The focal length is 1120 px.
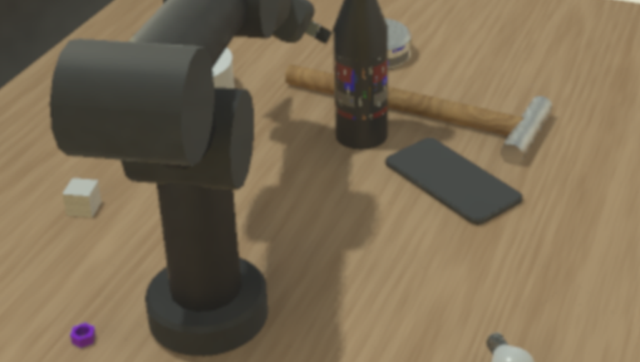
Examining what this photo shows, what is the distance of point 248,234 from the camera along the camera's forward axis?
1135mm

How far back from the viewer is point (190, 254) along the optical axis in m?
0.956

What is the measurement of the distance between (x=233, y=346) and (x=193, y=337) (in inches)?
1.46

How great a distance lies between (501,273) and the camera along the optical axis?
3.522ft

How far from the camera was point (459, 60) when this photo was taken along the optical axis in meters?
1.411

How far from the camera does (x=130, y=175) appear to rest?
2.985 feet

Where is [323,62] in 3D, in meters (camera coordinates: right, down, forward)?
(0.004, -0.151, 1.416)

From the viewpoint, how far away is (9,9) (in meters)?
1.454

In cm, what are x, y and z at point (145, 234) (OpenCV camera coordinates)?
(-17.4, 5.3, 114.0)

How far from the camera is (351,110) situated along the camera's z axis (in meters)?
1.224

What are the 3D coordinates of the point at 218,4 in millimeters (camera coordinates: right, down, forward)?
(-83, -145, 920)

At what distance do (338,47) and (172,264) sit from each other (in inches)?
13.22

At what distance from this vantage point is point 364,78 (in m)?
1.199

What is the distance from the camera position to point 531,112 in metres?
1.257
